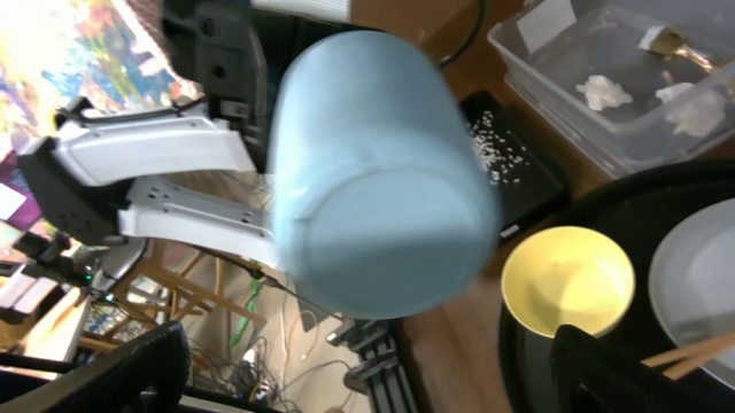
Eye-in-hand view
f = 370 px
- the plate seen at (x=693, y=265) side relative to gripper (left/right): Right.
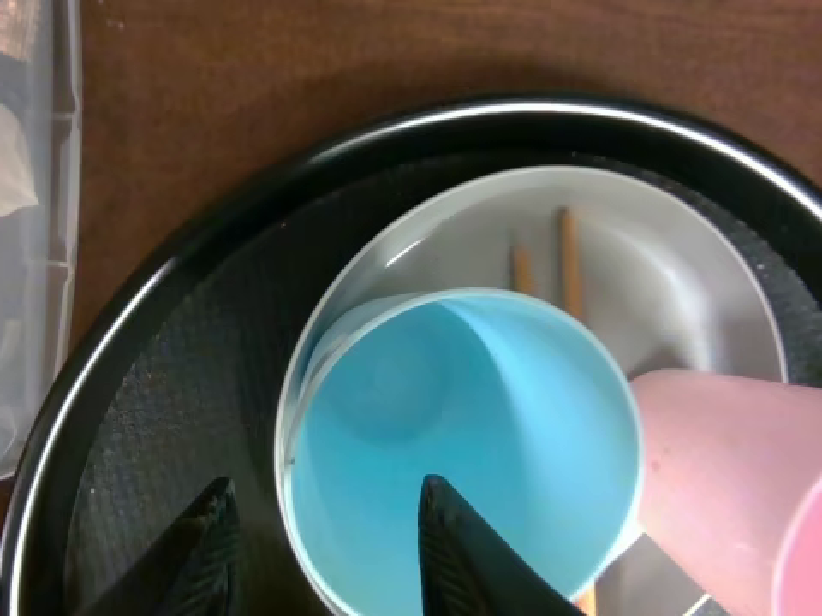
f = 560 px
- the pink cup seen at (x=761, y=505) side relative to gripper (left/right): Right.
